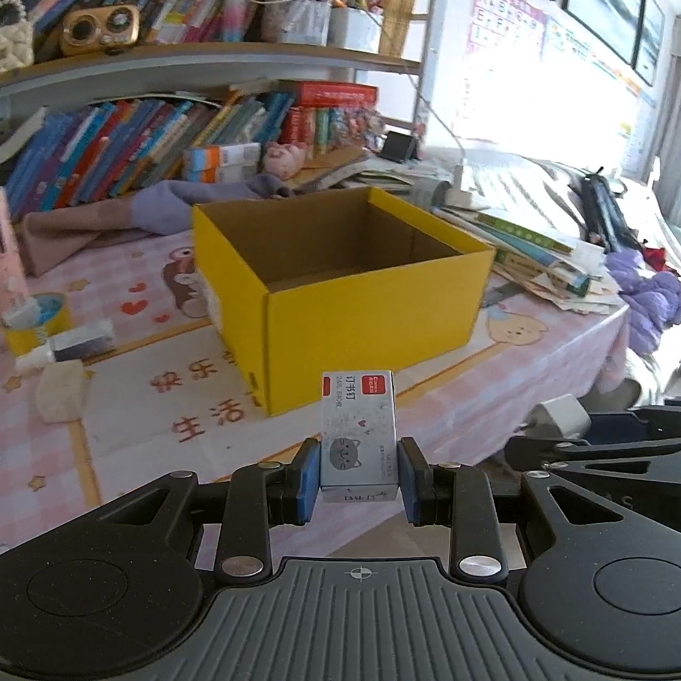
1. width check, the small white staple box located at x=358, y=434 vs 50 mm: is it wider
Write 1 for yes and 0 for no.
0
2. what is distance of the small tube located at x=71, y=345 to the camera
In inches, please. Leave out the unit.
13
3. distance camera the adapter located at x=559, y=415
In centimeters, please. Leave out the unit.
20
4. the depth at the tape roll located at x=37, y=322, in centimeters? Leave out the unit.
33
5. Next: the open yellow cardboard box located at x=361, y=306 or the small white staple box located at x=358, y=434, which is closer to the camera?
small white staple box
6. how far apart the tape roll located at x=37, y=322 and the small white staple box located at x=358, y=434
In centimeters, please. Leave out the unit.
39
